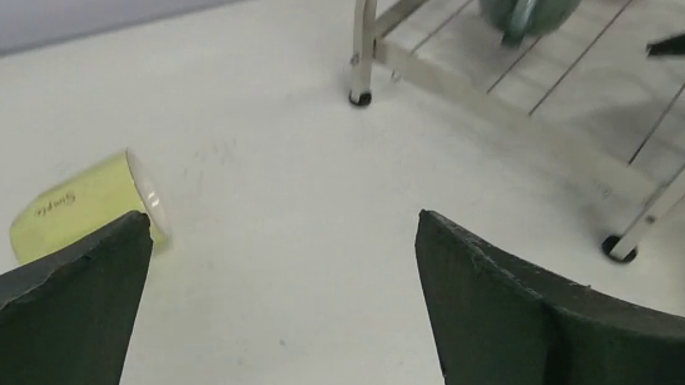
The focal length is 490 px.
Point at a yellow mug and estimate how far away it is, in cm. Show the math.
Pixel: (113, 188)
Edges: (15, 253), (155, 191)
Size in pixels = √((155 - 15)² + (253 - 191)²) = 153 px
Real size ≈ 12.9 cm
Depth = focal length × real size / size in pixels = 490 × 12.9 / 153 = 41.3 cm
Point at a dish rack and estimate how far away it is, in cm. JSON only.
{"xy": [658, 195], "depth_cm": 34.9}
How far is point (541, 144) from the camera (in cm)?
39.0
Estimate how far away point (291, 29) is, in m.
0.589
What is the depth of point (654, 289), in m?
0.369
